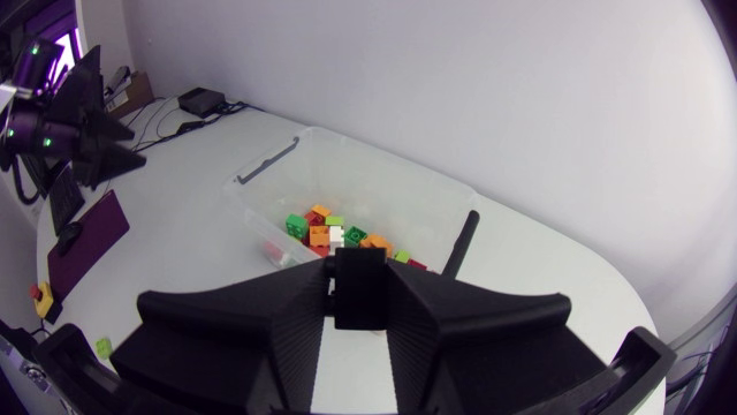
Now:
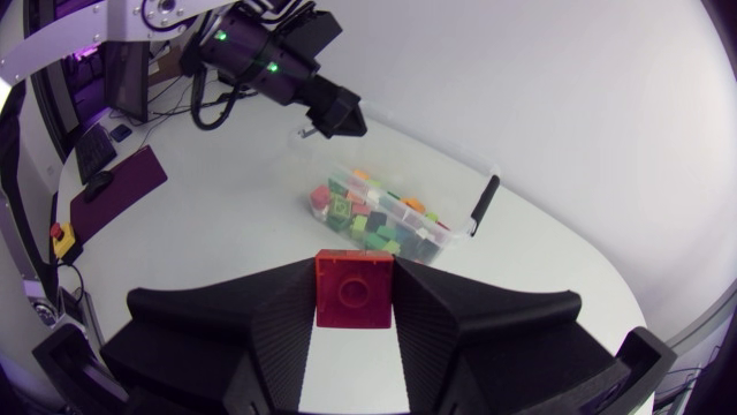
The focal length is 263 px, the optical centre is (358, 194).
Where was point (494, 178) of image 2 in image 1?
[473, 213]
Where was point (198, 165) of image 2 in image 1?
[158, 210]
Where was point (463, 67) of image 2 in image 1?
[430, 67]
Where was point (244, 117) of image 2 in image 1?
[199, 152]
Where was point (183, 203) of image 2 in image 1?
[145, 256]
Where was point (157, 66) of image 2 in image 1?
[125, 96]
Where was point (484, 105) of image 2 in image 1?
[459, 108]
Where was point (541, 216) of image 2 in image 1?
[535, 225]
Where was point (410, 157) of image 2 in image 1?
[372, 187]
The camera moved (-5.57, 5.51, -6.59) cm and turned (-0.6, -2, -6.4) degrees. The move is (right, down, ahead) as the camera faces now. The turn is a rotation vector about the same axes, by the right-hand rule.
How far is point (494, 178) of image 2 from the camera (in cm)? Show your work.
Match in image 1: (473, 213)
Lens distortion: too large to triangulate
Depth ≈ 32.6 cm
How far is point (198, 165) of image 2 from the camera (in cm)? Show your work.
Match in image 1: (158, 210)
Lens distortion: too large to triangulate
Depth ≈ 57.0 cm
